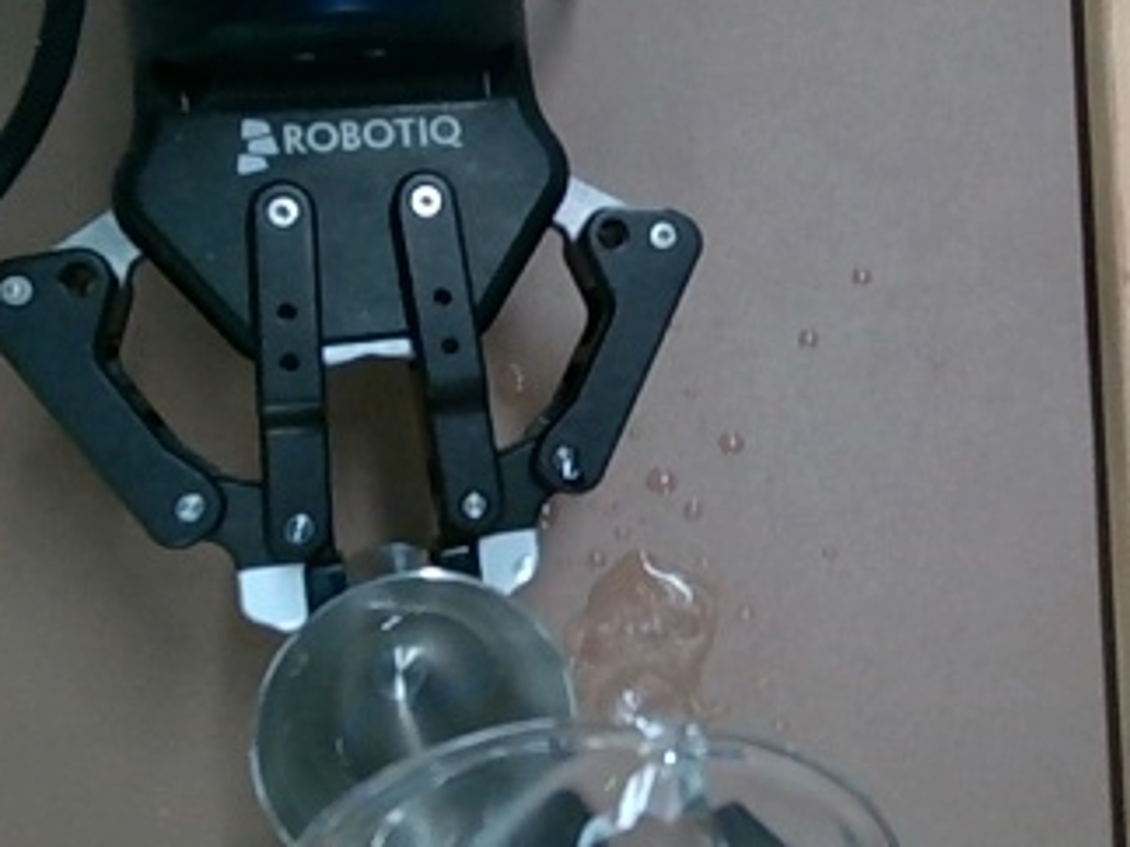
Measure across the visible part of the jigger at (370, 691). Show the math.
True size ≈ 4.4 cm
Edges: (253, 744), (531, 620)
Size in the image = sqrt((531 - 253)^2 + (744 - 620)^2) = 304 px
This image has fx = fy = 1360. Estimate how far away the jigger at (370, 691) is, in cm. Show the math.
Distance from the camera = focal length * true size / size in the image = 1360 * 4.4 / 304 = 19.7 cm
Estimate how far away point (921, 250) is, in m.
0.36
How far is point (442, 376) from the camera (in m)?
0.23
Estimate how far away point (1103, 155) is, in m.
0.36
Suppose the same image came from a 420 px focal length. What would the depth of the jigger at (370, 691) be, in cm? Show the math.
Distance from the camera = focal length * true size / size in the image = 420 * 4.4 / 304 = 6.1 cm
